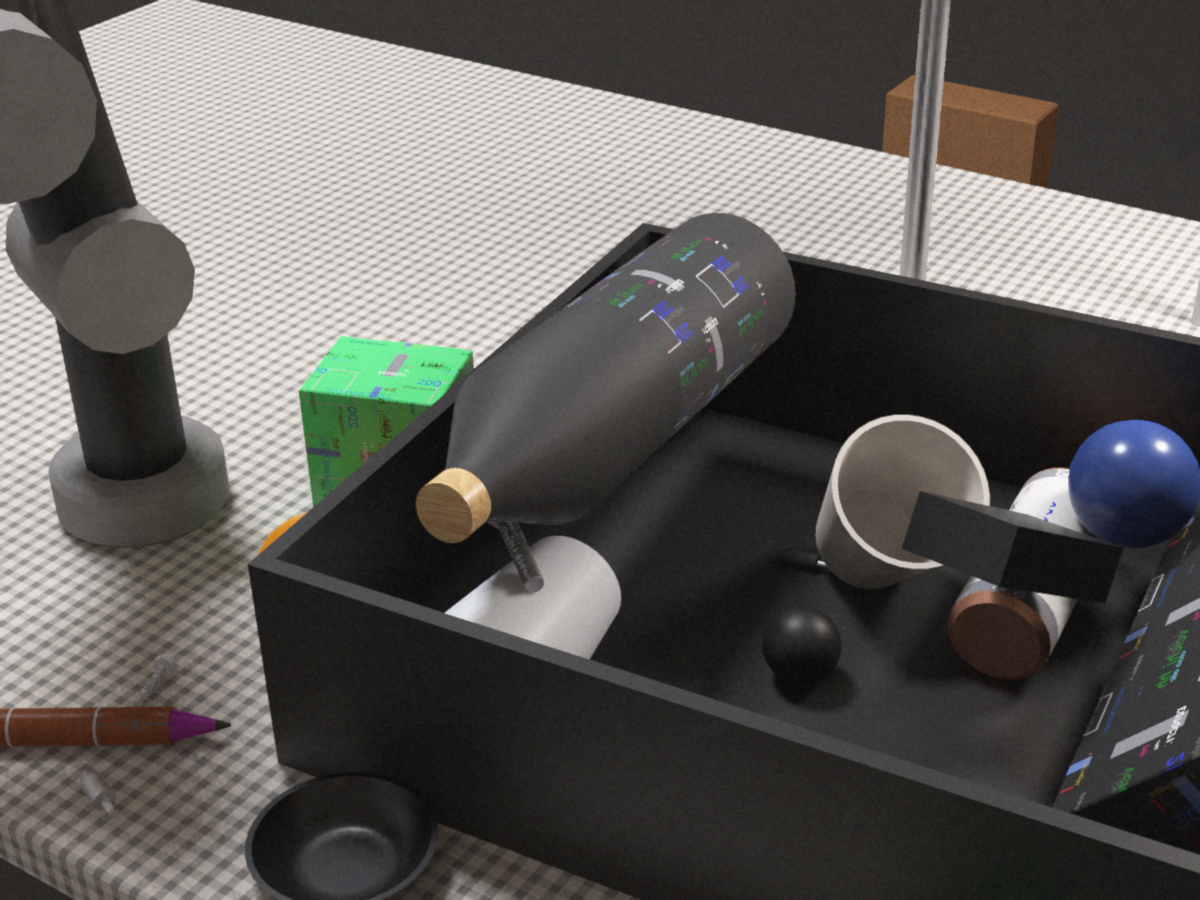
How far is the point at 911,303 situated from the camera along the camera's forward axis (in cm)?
103.0

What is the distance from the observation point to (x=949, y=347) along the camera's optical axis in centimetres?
103.3

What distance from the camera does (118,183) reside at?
0.94 metres

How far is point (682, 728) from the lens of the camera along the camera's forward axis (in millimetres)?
724

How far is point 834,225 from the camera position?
4.501ft

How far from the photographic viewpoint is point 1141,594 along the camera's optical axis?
966mm

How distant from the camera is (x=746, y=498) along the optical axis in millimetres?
1051

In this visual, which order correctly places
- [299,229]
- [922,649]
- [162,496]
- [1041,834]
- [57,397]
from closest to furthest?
1. [1041,834]
2. [922,649]
3. [162,496]
4. [57,397]
5. [299,229]

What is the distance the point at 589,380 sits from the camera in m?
0.84

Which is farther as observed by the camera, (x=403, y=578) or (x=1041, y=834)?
(x=403, y=578)

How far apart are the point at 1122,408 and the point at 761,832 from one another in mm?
394

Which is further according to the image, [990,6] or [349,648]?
[990,6]

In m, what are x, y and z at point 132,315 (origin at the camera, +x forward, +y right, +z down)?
(0.958, -0.252, -0.072)

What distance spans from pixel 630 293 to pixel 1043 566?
25.2cm

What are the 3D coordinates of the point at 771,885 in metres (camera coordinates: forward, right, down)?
(0.745, 0.072, 0.182)

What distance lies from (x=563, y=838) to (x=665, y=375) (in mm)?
236

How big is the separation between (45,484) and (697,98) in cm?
292.2

